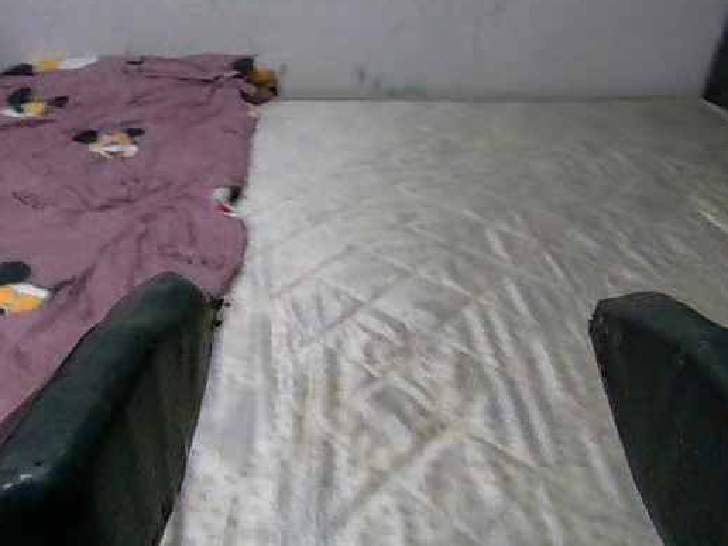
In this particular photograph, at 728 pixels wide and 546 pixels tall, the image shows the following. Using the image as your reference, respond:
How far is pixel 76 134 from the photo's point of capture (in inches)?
43.28

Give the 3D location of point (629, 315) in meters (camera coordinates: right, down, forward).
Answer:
(0.042, 0.007, 0.090)

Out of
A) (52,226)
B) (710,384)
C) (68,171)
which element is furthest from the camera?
(68,171)

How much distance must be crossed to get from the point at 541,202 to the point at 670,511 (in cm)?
95.2

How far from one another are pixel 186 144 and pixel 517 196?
61.8cm

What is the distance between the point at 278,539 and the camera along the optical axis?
0.480 m

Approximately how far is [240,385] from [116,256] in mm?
298

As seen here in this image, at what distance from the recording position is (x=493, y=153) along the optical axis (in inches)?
45.39

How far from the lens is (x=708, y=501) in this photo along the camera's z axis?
7.2 centimetres

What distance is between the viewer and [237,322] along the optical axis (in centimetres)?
71.0

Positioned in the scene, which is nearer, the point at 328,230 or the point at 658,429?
the point at 658,429

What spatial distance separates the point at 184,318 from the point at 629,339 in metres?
0.069

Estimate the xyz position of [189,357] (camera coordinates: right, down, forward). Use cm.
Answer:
(-2.7, 1.3, 8.9)

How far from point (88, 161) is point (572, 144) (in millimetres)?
941

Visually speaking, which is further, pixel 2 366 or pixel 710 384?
pixel 2 366

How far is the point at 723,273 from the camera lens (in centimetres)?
82.6

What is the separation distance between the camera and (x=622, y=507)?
510 millimetres

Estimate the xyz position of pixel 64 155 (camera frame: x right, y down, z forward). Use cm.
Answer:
(-53.6, -21.0, 103.0)

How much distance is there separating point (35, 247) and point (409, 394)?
57.1 cm

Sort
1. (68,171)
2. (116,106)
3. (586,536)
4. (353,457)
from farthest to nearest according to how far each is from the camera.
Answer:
(116,106)
(68,171)
(353,457)
(586,536)

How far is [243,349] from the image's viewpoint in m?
0.669

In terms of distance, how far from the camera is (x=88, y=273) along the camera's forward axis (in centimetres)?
75.9

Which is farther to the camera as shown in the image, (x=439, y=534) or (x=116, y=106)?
(x=116, y=106)
